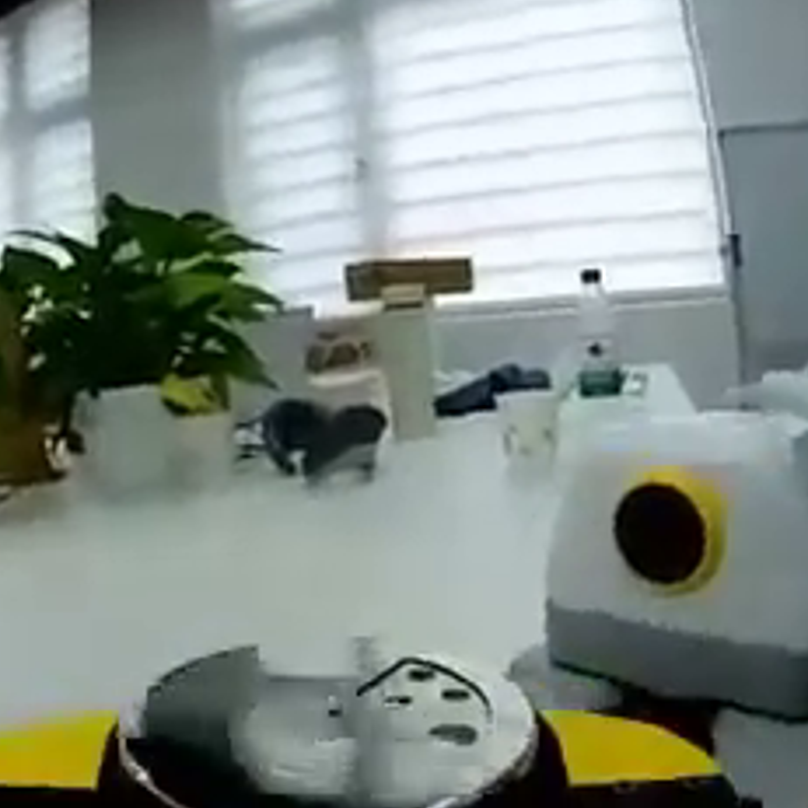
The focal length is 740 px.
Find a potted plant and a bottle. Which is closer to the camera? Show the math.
Potted plant: at (141, 306), depth ≈ 81.5 cm
Bottle: at (599, 316), depth ≈ 101.4 cm
Depths: 81.5 < 101.4
Closer to the camera: potted plant
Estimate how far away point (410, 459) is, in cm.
92.1
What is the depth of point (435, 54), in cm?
227.7
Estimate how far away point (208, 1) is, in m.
2.589
